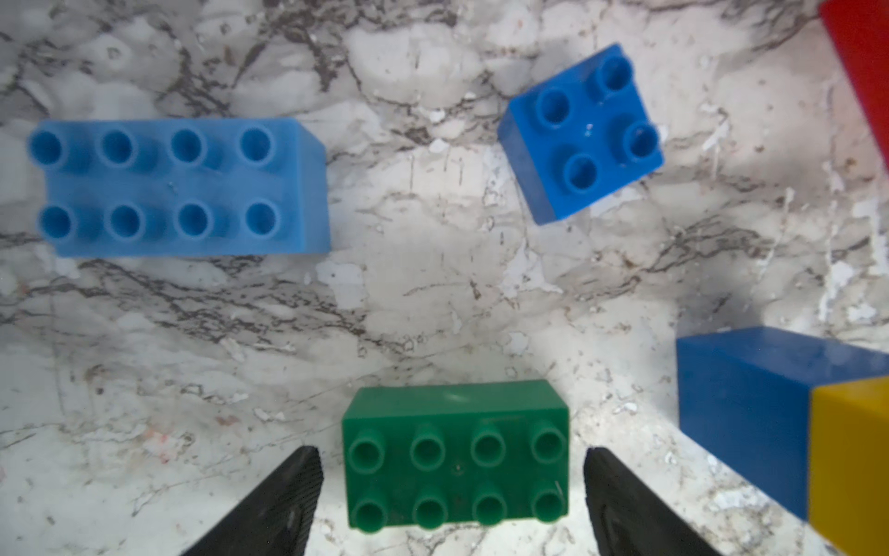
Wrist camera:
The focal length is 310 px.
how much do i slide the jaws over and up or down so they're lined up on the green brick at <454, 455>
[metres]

Roughly 0.00 m to the right and 0.01 m up.

